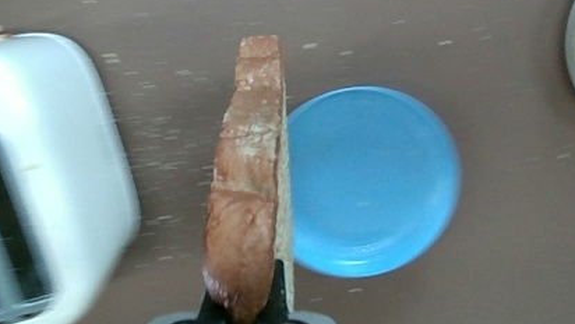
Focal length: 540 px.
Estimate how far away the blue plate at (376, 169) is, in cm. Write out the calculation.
Actual span ≈ 19.3 cm
Edges: (371, 87), (380, 273)
Apparent span = sqrt((380 - 371)^2 + (273 - 87)^2) = 186 px
Distance from the camera = focal length * actual span / apparent span = 540 * 19.3 / 186 = 56.0 cm
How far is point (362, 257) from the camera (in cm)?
56.0
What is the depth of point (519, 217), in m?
0.58
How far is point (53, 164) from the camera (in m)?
0.38
